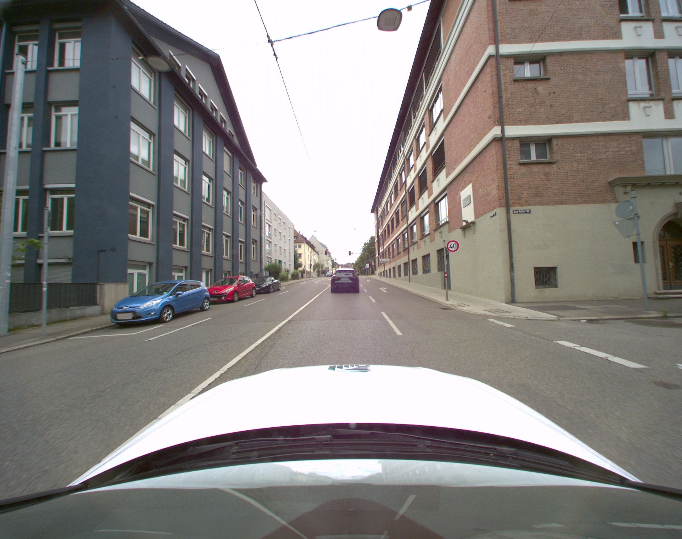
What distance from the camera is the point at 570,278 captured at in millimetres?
10660

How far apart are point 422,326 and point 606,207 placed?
1059cm

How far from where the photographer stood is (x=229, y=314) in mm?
10101

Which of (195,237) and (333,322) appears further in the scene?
(195,237)

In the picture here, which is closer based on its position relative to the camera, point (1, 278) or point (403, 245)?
point (1, 278)

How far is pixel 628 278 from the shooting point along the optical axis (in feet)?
34.7

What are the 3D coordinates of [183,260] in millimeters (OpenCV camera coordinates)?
(-10308, -447, 16247)

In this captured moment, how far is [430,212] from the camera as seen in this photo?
20206 mm

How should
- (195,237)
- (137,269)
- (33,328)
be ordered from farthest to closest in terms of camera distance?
(195,237) → (137,269) → (33,328)

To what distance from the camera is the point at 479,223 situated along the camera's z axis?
1254 cm

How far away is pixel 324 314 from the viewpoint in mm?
8988

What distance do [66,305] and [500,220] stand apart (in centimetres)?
1739

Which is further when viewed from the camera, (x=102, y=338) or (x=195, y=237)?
(x=195, y=237)

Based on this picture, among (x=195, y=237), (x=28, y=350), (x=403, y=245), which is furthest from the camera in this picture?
(x=403, y=245)

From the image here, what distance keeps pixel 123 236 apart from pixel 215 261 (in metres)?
8.20

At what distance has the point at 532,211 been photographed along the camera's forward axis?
1085cm

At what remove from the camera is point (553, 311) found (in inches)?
334

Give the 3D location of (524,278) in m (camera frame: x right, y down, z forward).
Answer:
(7.50, 0.43, 10.69)

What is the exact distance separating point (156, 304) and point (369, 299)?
8958mm

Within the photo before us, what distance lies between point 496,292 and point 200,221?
1868 centimetres

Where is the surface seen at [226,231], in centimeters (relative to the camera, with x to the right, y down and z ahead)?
(-1030, -305, 2197)

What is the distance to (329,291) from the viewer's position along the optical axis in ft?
61.4

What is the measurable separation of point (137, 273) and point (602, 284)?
21410 mm
